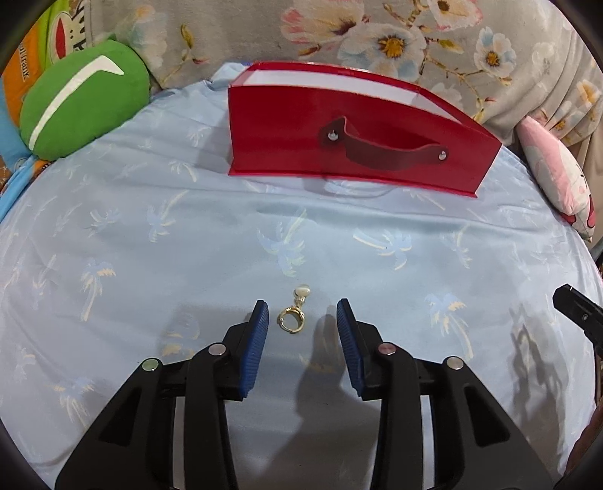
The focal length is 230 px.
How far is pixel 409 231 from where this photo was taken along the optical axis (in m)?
0.186

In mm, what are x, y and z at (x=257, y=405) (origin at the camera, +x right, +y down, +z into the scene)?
(-22, 80, 94)

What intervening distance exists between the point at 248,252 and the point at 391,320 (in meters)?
0.104

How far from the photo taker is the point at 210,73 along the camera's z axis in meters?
0.412

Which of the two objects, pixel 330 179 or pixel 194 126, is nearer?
pixel 330 179

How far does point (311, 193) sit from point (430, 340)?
0.157m

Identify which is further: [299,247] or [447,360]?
[299,247]

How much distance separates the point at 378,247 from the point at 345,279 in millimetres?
42

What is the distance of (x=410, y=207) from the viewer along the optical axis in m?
0.213

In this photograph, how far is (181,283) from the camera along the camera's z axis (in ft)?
0.441

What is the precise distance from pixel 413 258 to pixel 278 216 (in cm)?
11.2

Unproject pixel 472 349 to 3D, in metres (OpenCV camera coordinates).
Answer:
(0.119, 0.073, 0.117)

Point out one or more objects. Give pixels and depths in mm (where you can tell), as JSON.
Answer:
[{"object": "pale blue palm-print sheet", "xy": [158, 264], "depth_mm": 141}, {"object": "green cushion", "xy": [83, 98]}, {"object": "drop earring", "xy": [293, 313], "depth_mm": 131}, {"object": "red box", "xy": [351, 143], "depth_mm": 174}]

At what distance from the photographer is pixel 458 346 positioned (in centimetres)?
11.9

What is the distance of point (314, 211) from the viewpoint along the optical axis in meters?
0.182

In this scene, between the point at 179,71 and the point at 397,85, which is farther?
the point at 179,71

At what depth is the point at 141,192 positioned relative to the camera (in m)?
0.188

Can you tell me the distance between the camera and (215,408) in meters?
0.049
